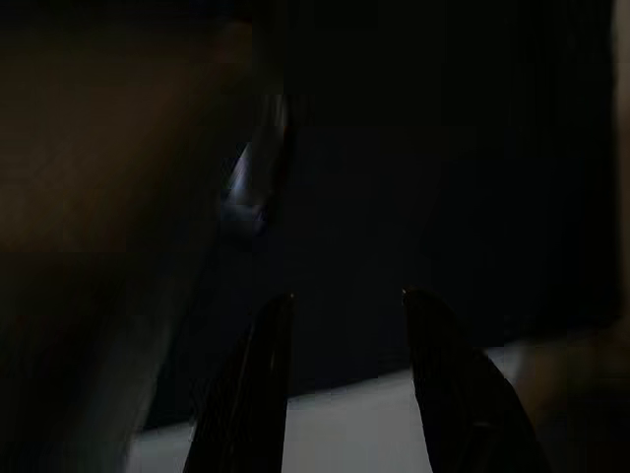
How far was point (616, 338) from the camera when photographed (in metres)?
0.850

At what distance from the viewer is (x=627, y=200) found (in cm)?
72.8

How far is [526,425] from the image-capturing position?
6.8cm

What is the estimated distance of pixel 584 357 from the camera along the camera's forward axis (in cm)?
86.8

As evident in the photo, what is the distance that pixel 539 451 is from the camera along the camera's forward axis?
64 millimetres

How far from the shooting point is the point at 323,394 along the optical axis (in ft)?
2.625

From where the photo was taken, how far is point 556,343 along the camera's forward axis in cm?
85.5
